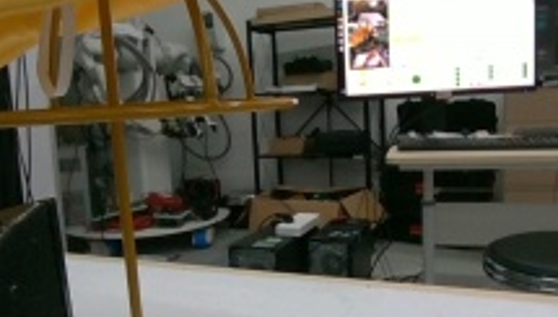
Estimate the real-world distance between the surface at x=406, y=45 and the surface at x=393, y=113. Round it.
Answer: The surface at x=406, y=45 and the surface at x=393, y=113 are 1.5 meters apart.
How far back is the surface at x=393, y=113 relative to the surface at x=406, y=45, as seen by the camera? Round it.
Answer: Along the depth axis, the surface at x=393, y=113 lies beyond the surface at x=406, y=45 by 1.5 meters.
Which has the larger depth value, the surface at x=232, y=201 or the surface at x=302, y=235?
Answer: Of the surface at x=232, y=201 and the surface at x=302, y=235, the camera is farther from the surface at x=232, y=201.
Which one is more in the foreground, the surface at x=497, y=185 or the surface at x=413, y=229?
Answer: Between the surface at x=497, y=185 and the surface at x=413, y=229, the lens is nearest to the surface at x=497, y=185.
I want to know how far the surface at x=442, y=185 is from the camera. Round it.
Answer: From where the picture was taken, the surface at x=442, y=185 is about 2.8 meters away.
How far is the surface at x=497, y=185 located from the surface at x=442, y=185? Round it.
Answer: The distance of the surface at x=497, y=185 from the surface at x=442, y=185 is about 0.3 meters.
